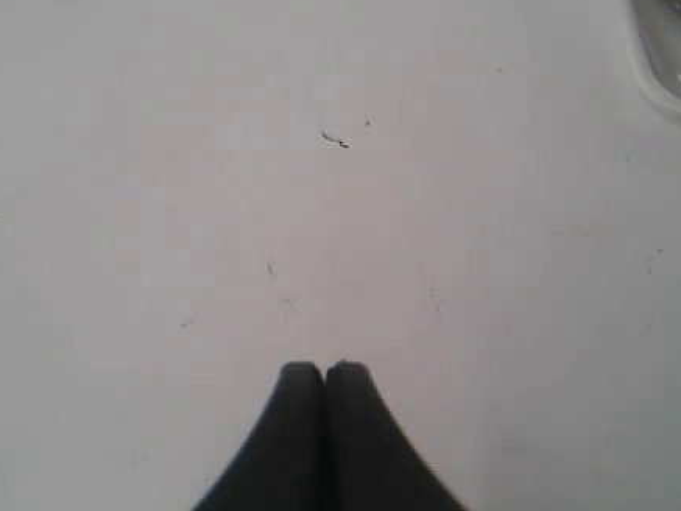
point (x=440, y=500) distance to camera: 0.082 m
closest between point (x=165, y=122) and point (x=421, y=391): Point (x=421, y=391)
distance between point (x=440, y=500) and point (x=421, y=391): 0.156 m
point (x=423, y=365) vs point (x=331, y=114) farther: Point (x=331, y=114)
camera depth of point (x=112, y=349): 0.250 m
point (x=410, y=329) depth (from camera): 0.251 m
